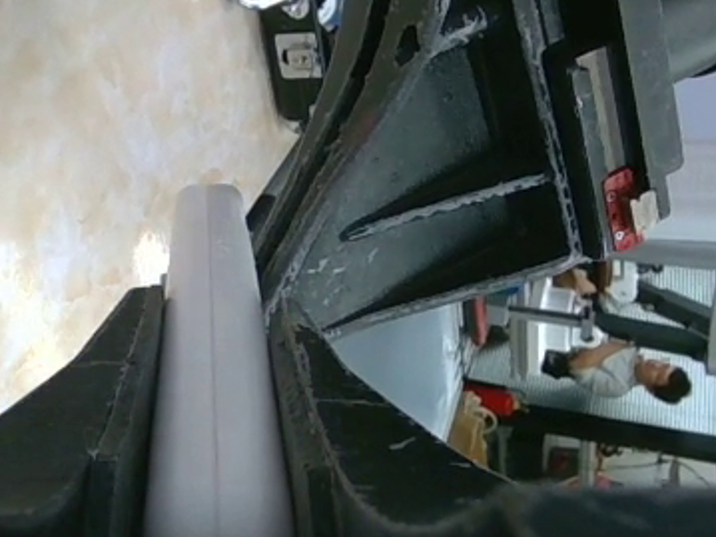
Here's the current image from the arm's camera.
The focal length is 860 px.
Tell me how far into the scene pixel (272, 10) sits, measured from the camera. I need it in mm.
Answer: 483 mm
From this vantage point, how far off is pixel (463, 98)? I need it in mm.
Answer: 203 mm
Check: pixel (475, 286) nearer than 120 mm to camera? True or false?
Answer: false
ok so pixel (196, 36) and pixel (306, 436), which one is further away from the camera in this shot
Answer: pixel (196, 36)
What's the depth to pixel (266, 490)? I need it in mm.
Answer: 93 mm
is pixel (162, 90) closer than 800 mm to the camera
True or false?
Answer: true
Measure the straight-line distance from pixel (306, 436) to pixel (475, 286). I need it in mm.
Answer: 127 mm
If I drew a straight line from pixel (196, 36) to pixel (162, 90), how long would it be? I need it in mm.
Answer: 43 mm
